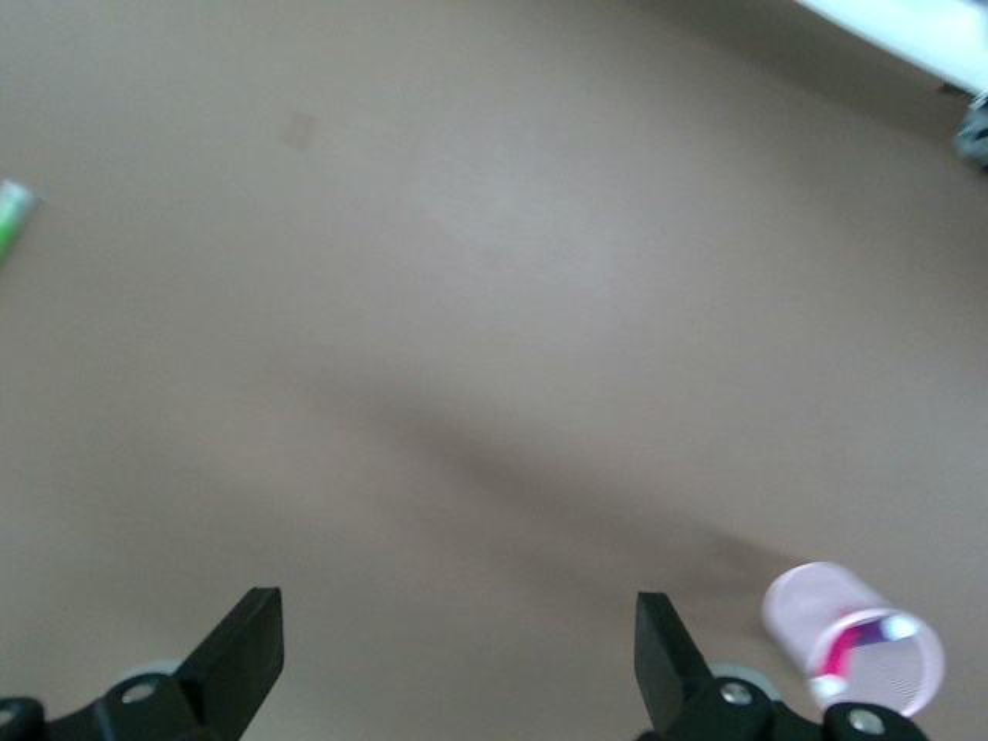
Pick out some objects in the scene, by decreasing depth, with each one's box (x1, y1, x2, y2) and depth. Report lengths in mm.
green marker: [0, 181, 36, 261], 518 mm
white mesh pen cup: [763, 562, 945, 716], 444 mm

